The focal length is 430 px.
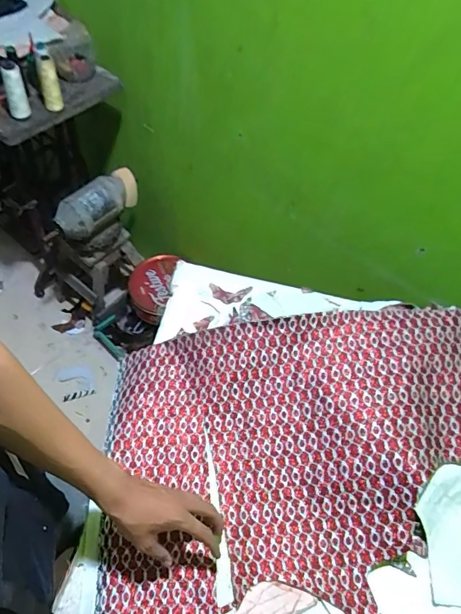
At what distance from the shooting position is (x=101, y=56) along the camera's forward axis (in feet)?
4.33

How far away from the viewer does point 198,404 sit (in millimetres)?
659

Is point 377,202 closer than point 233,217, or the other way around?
point 377,202

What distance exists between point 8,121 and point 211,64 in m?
0.50

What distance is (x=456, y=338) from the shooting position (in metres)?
0.71

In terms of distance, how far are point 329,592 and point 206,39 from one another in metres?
1.12

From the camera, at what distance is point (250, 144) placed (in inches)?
45.02

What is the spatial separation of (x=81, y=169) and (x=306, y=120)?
82.6 centimetres

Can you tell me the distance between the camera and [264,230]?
3.996 ft

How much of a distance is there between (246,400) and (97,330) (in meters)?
1.07

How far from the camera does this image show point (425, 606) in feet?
1.75

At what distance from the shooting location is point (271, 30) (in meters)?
0.94

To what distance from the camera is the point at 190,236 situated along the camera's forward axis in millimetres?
1402

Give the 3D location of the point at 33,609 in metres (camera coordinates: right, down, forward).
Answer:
(-0.194, 0.298, 0.354)

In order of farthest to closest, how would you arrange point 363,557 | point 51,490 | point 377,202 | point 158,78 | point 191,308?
point 158,78, point 377,202, point 191,308, point 363,557, point 51,490

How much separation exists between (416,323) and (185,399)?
380 mm

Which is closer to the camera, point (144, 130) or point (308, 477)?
point (308, 477)

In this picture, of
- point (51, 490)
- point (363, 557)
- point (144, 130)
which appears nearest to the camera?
point (51, 490)

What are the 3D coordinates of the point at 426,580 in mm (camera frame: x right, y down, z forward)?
(261, 368, 554)

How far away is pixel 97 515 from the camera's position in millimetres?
532

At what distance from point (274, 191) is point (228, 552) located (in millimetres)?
880

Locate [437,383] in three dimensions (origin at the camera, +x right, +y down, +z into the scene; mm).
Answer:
(299, 120, 662)
